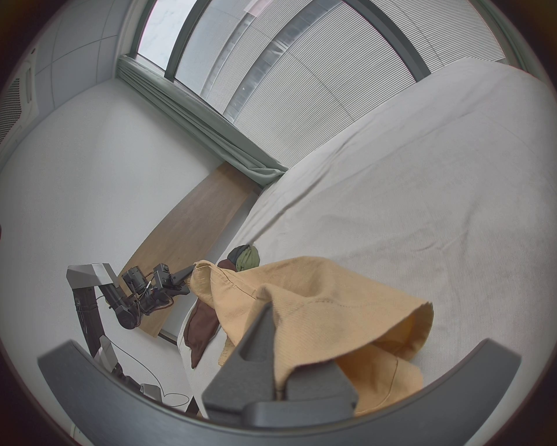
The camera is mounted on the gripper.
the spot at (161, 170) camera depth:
100.0 cm.
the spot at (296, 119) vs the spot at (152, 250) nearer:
The spot at (152, 250).
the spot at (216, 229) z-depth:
108.9 cm.
